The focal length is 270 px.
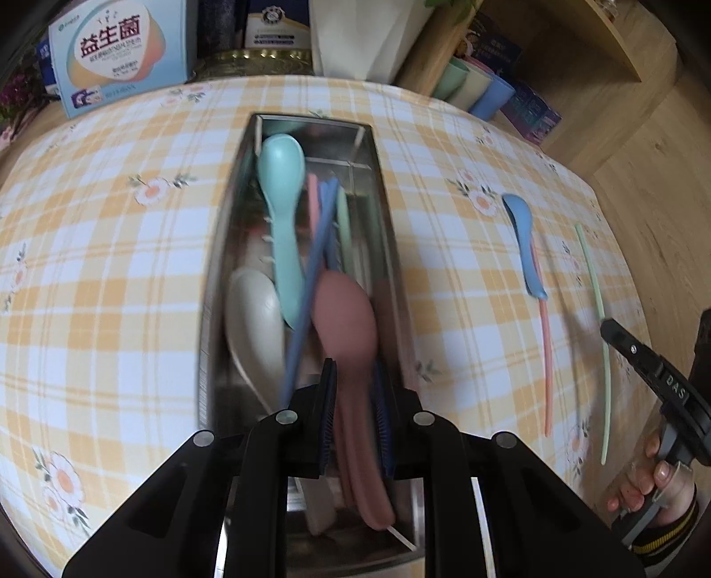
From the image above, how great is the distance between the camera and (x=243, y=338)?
126 mm

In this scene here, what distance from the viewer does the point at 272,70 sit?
328 mm

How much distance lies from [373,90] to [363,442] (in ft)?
1.268

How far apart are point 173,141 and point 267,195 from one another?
0.136 meters

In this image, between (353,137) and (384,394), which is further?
(353,137)

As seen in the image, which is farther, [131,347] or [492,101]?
[492,101]

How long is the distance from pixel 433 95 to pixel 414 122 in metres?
0.122

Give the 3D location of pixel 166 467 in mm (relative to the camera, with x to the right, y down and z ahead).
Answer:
(-50, 46, 50)

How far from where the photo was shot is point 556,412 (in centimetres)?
18.2

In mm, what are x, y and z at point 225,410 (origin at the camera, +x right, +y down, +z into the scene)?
(-65, 58, 118)

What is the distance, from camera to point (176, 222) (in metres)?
0.160

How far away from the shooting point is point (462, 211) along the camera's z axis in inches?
9.42

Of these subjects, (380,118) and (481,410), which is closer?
(481,410)

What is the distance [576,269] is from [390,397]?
35.1cm

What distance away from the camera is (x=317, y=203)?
0.187m

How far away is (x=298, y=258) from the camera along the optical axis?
15.6 centimetres

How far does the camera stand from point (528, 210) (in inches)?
10.07

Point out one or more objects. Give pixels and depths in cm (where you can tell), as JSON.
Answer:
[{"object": "cream spoon", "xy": [253, 311], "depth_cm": 13.4}, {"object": "blue-and-white box", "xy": [120, 54]}, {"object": "pink spoon", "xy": [345, 320], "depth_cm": 13.9}, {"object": "teal spoon", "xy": [282, 214], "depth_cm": 16.7}, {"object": "blue chopstick", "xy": [311, 285], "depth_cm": 14.7}, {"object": "steel tray", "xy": [391, 249], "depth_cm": 14.5}]
